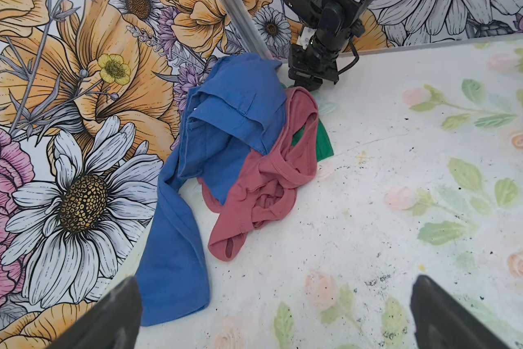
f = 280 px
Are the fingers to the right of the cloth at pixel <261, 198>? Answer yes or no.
Yes
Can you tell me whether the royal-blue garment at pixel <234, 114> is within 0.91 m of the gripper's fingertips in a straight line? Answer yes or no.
Yes
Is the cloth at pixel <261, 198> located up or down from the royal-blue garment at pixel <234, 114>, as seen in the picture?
down
